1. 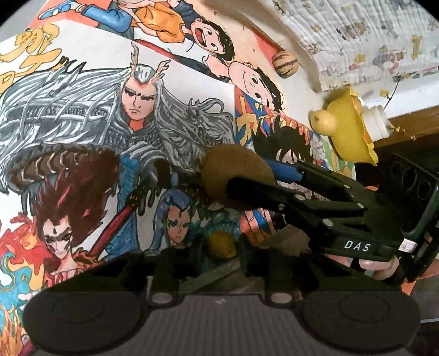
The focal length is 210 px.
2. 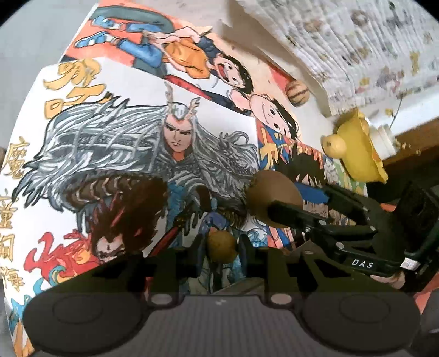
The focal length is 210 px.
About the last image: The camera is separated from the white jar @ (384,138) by 37.1 centimetres.
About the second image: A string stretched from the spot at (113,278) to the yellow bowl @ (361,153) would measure 51.9 centimetres.
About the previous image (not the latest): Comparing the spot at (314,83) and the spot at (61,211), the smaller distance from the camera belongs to the spot at (61,211).
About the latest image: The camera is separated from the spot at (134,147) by 14.8 centimetres.
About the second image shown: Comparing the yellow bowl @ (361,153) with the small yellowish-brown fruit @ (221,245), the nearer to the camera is the small yellowish-brown fruit.
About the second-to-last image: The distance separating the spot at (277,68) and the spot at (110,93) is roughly 30.9 centimetres.
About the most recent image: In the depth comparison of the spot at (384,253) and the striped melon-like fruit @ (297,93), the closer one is the spot at (384,253).
